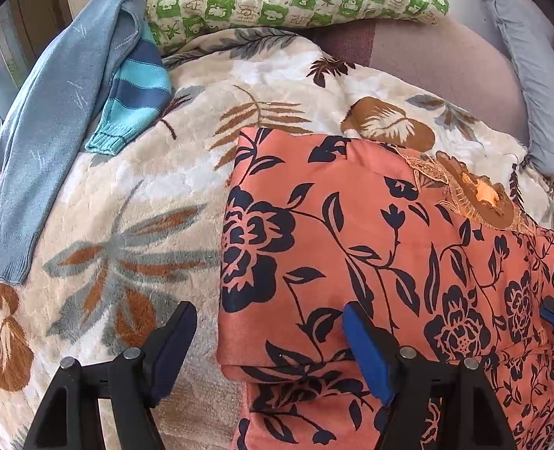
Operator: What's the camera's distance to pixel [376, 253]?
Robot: ~0.139 m.
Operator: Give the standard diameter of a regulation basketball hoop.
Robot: 18 inches (about 46 cm)
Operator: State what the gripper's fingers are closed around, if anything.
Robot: Nothing, the fingers are apart
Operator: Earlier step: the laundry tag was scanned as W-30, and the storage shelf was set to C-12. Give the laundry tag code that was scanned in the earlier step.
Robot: The laundry tag was scanned as W-30.
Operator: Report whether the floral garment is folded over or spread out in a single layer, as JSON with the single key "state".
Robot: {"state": "folded over"}
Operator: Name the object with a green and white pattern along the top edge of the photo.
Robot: A pillow or cushion
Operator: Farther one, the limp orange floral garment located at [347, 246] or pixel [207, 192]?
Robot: Pixel [207, 192].
